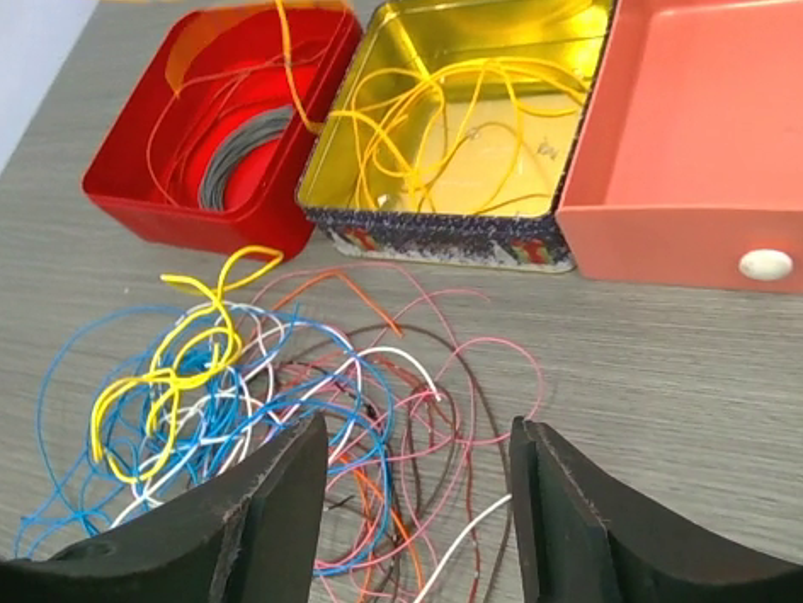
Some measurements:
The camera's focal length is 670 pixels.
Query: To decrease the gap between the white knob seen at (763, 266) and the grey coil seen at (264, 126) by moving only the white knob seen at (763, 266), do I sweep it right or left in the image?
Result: left
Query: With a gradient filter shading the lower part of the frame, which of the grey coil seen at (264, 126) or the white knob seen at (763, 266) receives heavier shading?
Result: the white knob
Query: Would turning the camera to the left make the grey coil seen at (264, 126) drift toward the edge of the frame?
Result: no
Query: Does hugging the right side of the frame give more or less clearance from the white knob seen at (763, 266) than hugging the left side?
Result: less
